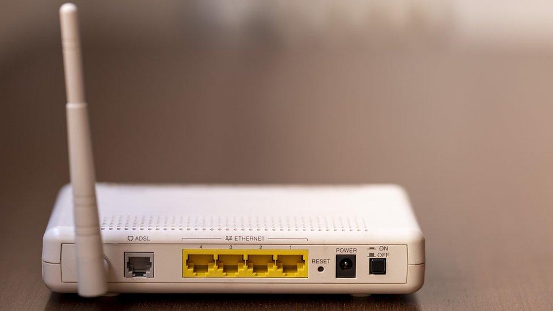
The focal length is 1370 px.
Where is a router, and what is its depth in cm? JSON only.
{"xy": [220, 230], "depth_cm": 64.9}
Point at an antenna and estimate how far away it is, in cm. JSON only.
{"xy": [82, 162], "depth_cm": 61.0}
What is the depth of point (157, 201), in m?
0.697
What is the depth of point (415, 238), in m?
0.646
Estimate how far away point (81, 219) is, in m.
0.619
